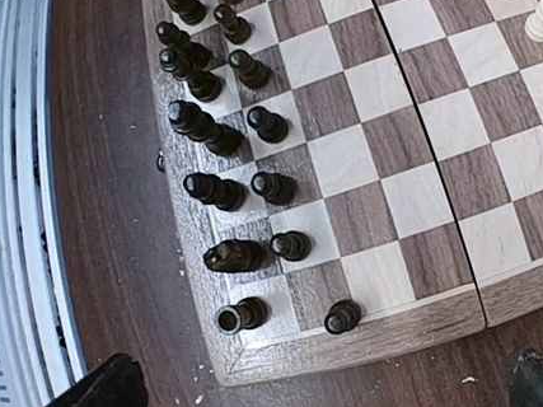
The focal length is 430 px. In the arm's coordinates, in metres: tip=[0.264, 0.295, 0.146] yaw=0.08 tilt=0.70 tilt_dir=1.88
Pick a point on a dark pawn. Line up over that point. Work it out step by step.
Dark pawn: pixel (237, 27)
Going straight down, the gripper lands at: (368, 323)
Error right in the image ≈ -0.065 m
Error up in the image ≈ 0.160 m
Image right, in the arm's axes = (cos(yaw), sin(yaw)) = (cos(0.08), sin(0.08)) = (0.997, 0.080)
Image up, in the arm's axes = (-sin(yaw), cos(yaw)) = (-0.080, 0.997)
Move = error right × image right + error up × image up = -0.065 × (0.997, 0.080) + 0.160 × (-0.080, 0.997) = (-0.078, 0.154) m
Goal = tip + move = (0.264, 0.295) + (-0.078, 0.154) = (0.186, 0.449) m
Length of the move = √((-0.078)² + 0.154²) = 0.173 m
Already lined up (within 0.02 m)? 0.173 ≥ 0.02, so no
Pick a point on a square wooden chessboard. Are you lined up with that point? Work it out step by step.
Square wooden chessboard: pixel (445, 209)
Going straight down, the gripper lands at: (368, 323)
Error right in the image ≈ 0.038 m
Error up in the image ≈ 0.053 m
Image right, in the arm's axes = (cos(yaw), sin(yaw)) = (cos(0.08), sin(0.08)) = (0.997, 0.080)
Image up, in the arm's axes = (-sin(yaw), cos(yaw)) = (-0.080, 0.997)
Move = error right × image right + error up × image up = 0.038 × (0.997, 0.080) + 0.053 × (-0.080, 0.997) = (0.034, 0.056) m
Goal = tip + move = (0.264, 0.295) + (0.034, 0.056) = (0.298, 0.351) m
Length of the move = √(0.034² + 0.056²) = 0.066 m
Lined up (within 0.02 m)? 0.066 ≥ 0.02, so no
